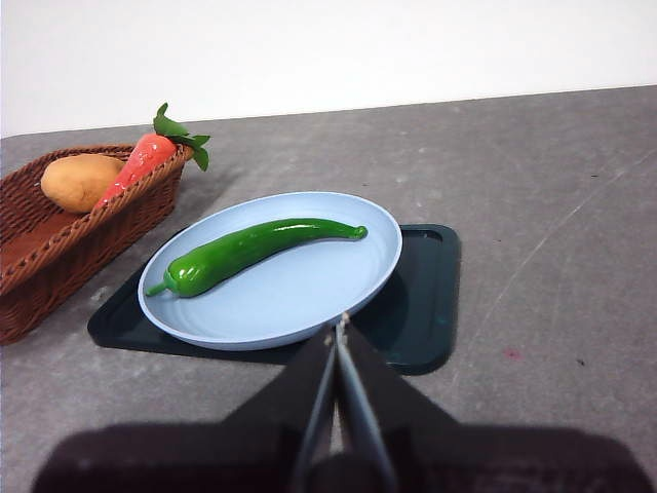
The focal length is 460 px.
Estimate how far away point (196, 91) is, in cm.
78.1
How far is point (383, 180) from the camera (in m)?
0.505
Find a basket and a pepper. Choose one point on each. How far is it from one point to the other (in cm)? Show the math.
Basket: pixel (53, 249), depth: about 34.5 cm
Pepper: pixel (216, 261), depth: about 36.0 cm
Difference in the image plane: about 11.6 cm
Depth difference = 36.0 - 34.5 = 1.5 cm
Distance = sqrt(difference in the image plane^2 + depth difference^2) = sqrt(11.6^2 + 1.5^2) = 11.7 cm
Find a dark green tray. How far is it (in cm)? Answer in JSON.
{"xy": [407, 323], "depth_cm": 30.7}
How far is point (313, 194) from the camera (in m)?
0.420
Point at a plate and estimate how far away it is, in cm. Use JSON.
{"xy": [272, 305], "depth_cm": 34.1}
